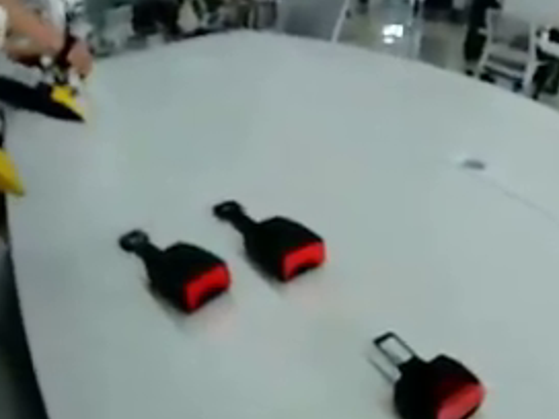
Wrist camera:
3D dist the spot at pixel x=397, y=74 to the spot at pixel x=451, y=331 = 94.5cm
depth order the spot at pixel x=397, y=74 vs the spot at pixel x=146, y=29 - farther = the spot at pixel x=146, y=29
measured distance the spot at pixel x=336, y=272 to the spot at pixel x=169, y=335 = 16.1cm
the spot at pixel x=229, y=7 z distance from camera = 463.8cm
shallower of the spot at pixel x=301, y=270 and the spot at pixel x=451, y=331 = the spot at pixel x=451, y=331
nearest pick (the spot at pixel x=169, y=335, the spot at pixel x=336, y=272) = the spot at pixel x=169, y=335
